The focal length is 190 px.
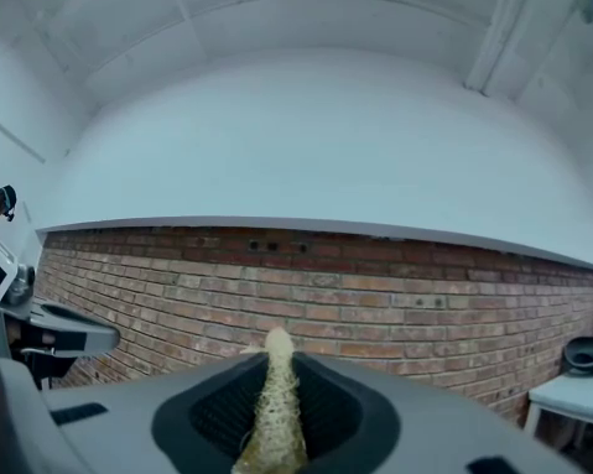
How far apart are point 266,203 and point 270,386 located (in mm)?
582

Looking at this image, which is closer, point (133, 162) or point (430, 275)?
point (430, 275)

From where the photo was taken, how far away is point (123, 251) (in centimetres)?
75.2

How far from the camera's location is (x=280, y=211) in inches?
24.11

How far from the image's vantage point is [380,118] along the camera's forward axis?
783 millimetres

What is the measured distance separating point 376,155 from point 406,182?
15.6 centimetres

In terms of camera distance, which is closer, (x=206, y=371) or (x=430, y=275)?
(x=206, y=371)

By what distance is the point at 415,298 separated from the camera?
1.994ft

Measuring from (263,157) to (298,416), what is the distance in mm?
766

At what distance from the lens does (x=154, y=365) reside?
533 mm

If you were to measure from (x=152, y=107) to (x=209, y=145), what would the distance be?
0.924 m

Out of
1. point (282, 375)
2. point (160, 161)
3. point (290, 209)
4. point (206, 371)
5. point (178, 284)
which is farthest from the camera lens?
point (160, 161)

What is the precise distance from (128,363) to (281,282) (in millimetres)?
808

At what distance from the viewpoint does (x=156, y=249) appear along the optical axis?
0.742 metres

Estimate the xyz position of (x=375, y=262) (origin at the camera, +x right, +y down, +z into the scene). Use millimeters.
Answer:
(297, 93, 670)

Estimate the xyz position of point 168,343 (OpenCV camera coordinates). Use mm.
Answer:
(-508, 417, 573)

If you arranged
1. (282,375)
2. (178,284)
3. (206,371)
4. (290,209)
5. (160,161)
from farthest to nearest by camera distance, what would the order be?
(160,161)
(178,284)
(290,209)
(282,375)
(206,371)

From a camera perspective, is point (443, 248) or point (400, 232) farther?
point (443, 248)

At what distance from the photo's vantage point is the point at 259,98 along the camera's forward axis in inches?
34.97

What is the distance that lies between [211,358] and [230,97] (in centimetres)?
131.2

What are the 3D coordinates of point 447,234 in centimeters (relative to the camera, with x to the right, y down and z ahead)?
(54.2, -2.1, 58.1)

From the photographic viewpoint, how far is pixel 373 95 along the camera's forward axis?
0.861 metres

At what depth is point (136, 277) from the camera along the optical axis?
69.1 centimetres
